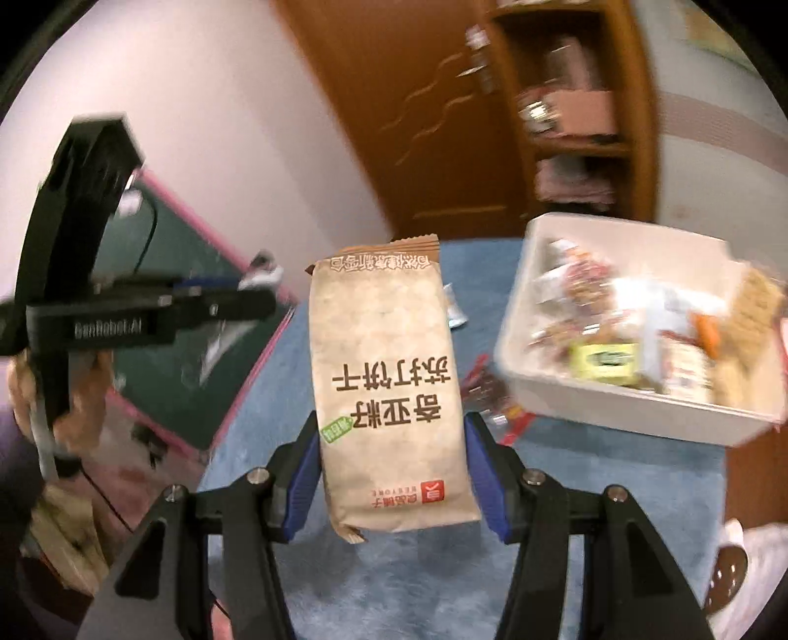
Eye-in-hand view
required jaw opening for the tan cracker pack ... 5.9cm.
